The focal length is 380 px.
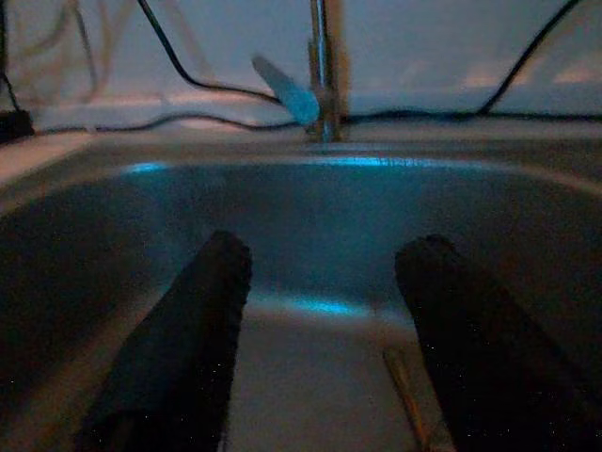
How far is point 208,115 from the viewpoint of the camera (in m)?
0.432

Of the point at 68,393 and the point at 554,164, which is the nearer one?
the point at 554,164

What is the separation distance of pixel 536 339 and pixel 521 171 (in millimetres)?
254

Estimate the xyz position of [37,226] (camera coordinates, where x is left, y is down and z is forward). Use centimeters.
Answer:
(22.3, 0.7, 31.9)

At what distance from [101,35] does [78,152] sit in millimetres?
134

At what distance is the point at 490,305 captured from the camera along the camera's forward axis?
69 mm

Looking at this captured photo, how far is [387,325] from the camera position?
0.362m

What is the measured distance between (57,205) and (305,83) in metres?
0.260

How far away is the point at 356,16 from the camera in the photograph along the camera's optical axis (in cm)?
35.4

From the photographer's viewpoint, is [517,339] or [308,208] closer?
[517,339]

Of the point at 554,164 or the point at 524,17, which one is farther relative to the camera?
the point at 524,17

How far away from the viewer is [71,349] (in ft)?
1.147

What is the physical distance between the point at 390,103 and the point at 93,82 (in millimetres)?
356

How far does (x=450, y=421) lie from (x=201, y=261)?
60 mm

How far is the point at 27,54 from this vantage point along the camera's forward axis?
0.449 m

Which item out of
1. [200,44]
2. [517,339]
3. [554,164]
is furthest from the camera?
[200,44]

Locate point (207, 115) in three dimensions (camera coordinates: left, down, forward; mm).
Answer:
(105, -119, 432)

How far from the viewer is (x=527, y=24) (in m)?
0.323

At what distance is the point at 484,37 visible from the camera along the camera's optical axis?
33.7cm

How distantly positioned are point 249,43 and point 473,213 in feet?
0.887

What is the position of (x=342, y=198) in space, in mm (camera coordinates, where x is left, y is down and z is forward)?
(-39, -19, 336)

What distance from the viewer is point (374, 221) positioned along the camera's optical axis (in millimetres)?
334

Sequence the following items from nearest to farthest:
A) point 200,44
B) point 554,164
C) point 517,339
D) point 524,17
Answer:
point 517,339 → point 554,164 → point 524,17 → point 200,44
